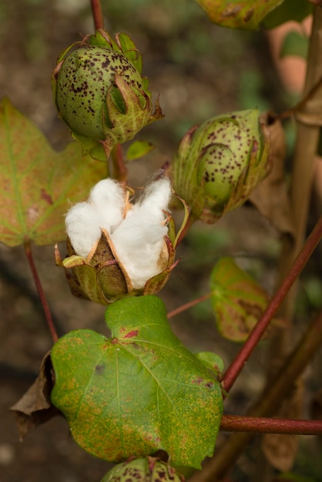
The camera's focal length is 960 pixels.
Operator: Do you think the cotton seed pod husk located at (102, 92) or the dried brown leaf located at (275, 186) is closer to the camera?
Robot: The cotton seed pod husk
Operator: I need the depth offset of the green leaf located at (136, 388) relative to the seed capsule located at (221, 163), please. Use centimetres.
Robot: Approximately -6.0 centimetres
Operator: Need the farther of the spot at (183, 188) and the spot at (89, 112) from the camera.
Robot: The spot at (183, 188)
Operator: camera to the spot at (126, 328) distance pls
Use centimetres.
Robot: Approximately 36.3 centimetres
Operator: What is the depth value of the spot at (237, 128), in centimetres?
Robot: Approximately 41.4 centimetres
